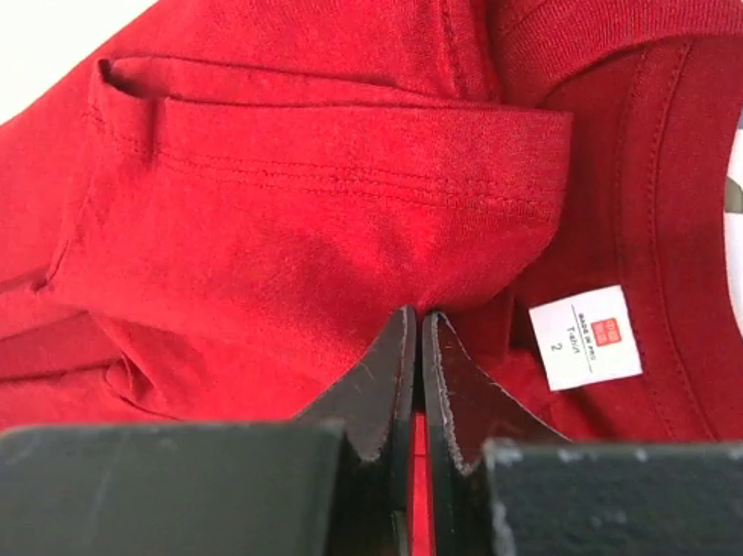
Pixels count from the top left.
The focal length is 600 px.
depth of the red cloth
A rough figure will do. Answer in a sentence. Looking through the camera, the red cloth is about 153 millimeters away.
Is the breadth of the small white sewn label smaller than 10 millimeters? No
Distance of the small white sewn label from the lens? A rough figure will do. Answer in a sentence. The estimated depth of the small white sewn label from the camera is 163 millimeters.
